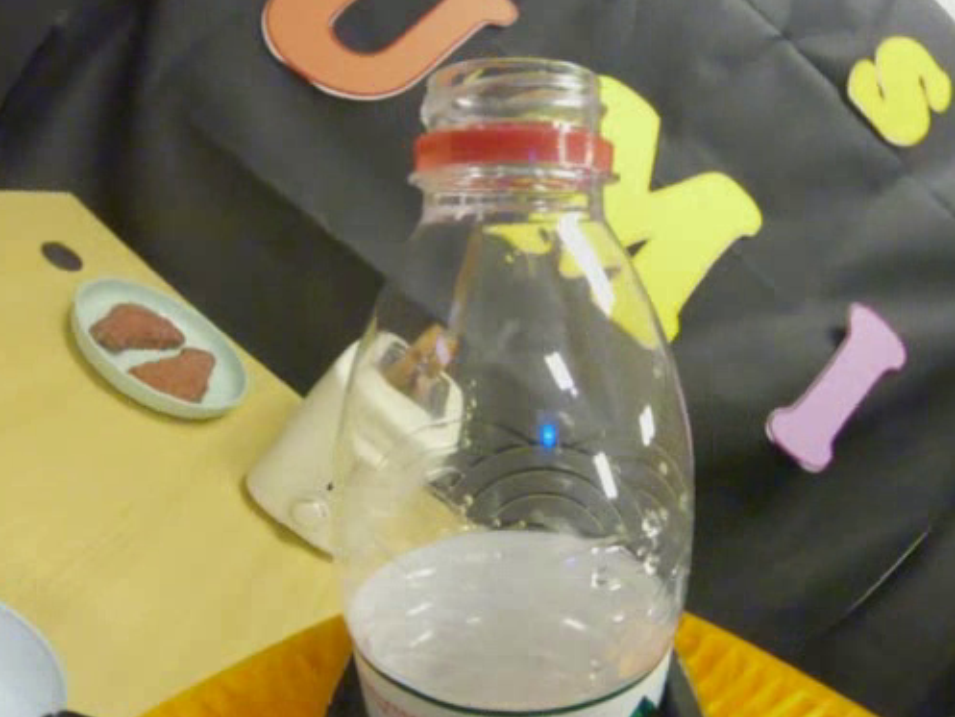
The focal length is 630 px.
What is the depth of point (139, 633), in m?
0.303
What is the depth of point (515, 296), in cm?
9.0
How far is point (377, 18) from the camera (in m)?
0.727
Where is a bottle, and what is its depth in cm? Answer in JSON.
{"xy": [510, 508], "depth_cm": 8.7}
